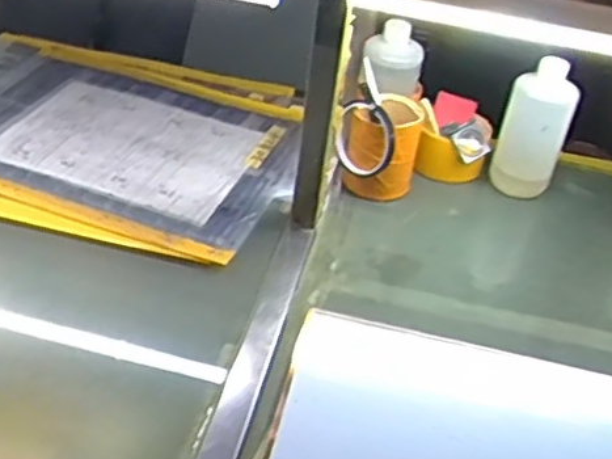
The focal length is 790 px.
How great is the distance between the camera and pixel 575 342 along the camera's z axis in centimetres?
82.8

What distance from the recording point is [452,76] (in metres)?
1.022

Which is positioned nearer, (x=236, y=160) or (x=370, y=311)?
(x=370, y=311)

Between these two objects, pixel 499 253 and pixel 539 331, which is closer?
pixel 539 331

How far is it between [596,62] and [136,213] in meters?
0.549

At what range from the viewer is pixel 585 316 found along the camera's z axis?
0.852 meters

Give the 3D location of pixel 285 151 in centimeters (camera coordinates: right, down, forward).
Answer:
(-2.8, -10.3, 103.4)

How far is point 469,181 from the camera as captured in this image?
3.407 feet

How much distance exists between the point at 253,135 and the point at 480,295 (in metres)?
0.382

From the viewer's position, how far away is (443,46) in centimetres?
96.4

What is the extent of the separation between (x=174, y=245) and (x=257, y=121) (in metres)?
0.319

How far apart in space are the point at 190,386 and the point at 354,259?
0.347 m

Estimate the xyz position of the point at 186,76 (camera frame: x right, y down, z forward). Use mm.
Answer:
(-182, -233, 1196)

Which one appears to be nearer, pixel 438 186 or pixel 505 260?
pixel 505 260

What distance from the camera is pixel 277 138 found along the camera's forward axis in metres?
1.060

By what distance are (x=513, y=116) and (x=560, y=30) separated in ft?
0.434

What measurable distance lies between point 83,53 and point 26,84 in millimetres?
137

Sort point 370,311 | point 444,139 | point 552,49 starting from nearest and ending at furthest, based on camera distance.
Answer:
1. point 370,311
2. point 552,49
3. point 444,139

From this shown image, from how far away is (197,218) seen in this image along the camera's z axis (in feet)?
2.953

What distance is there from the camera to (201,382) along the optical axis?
107.4cm

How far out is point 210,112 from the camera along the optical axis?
1097 millimetres

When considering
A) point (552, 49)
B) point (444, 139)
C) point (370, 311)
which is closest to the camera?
point (370, 311)

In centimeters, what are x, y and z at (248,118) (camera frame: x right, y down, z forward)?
(-8.2, -15.6, 110.9)
